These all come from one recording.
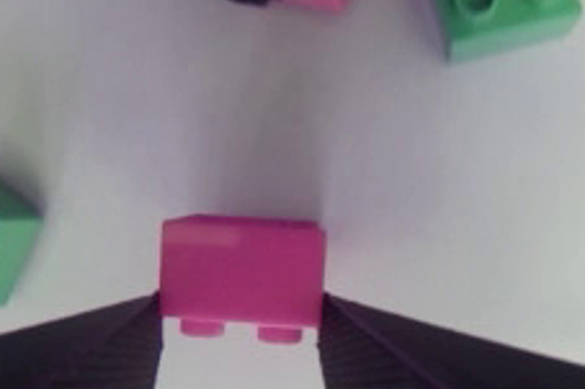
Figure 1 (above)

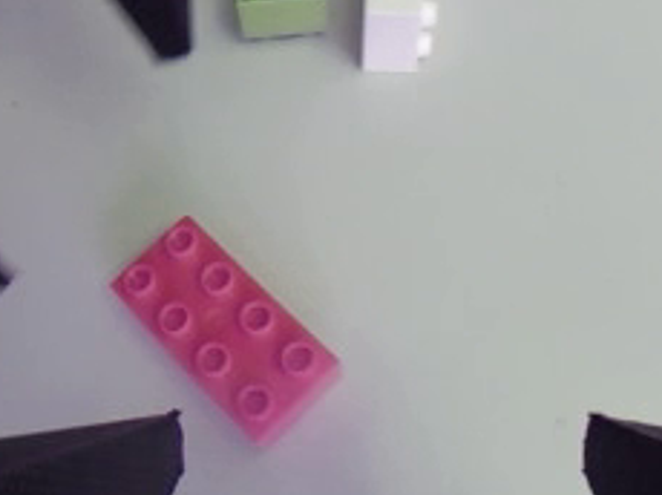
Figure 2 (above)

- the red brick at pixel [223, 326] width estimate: 3.0 cm
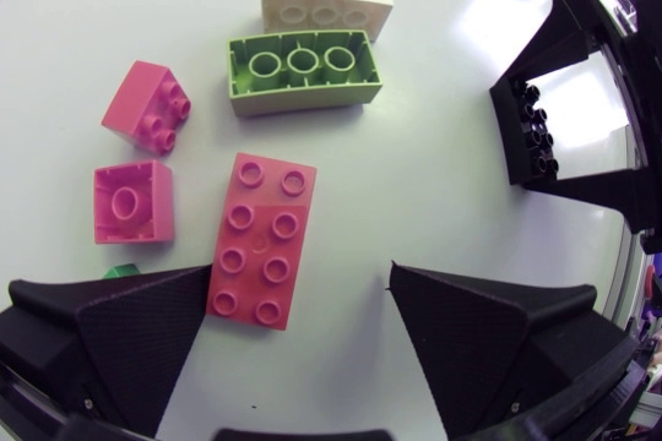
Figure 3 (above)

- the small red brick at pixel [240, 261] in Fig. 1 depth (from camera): 10.7 cm
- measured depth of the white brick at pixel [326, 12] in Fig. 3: 11.2 cm
